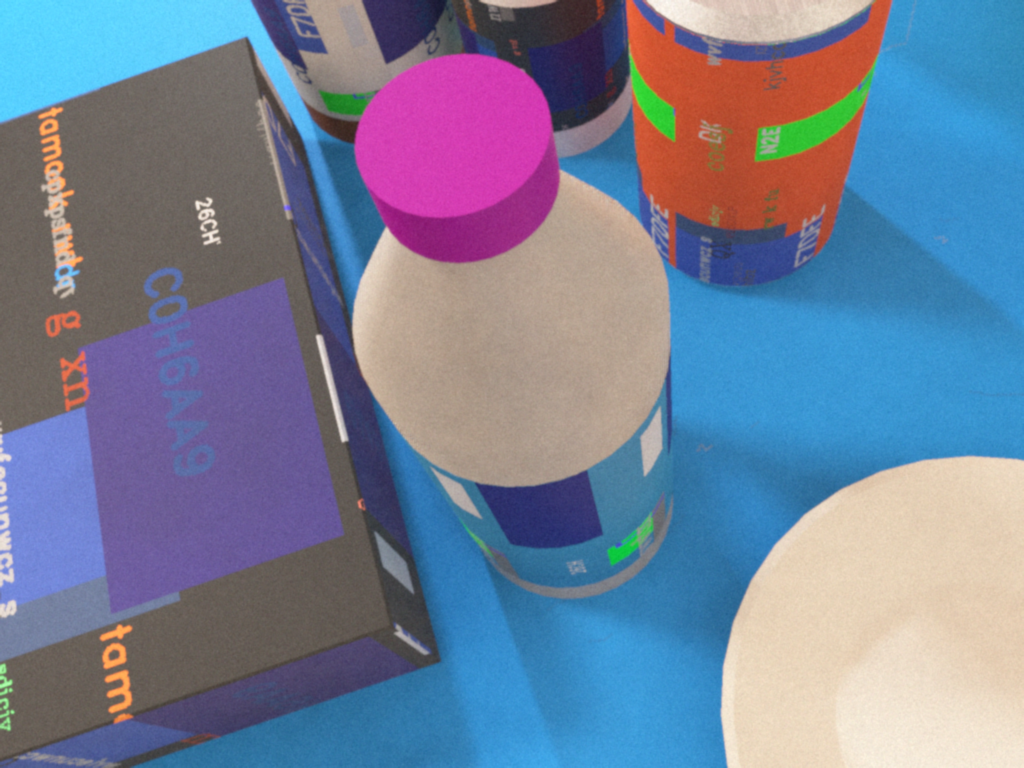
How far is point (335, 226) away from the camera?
0.371 meters

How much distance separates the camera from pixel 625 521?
9.86 inches

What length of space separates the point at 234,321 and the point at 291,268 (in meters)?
0.023

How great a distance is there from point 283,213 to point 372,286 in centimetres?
13.0

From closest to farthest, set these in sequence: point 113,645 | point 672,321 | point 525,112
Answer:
point 525,112
point 113,645
point 672,321

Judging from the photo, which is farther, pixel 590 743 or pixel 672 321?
pixel 672 321

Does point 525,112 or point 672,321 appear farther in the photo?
point 672,321

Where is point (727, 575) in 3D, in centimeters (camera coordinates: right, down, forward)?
(6.4, 5.7, 29.9)

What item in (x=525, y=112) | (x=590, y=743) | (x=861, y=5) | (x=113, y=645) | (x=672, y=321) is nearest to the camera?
(x=525, y=112)

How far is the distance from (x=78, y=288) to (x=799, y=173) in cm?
21.4

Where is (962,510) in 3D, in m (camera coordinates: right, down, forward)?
(0.125, 0.035, 0.282)

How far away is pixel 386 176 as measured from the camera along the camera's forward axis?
0.151m

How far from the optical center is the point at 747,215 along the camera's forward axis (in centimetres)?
29.3

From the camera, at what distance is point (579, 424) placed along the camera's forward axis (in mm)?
187

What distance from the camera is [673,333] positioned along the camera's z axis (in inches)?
13.13

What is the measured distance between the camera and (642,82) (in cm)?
27.0

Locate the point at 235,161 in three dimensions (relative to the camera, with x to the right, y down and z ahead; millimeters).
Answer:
(-87, -70, 318)

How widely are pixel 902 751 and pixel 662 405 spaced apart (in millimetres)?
129

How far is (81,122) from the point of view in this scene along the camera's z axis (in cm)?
33.4

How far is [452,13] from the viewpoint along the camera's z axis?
36.1 cm

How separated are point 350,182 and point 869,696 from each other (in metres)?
0.247

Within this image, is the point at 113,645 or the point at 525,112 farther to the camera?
the point at 113,645
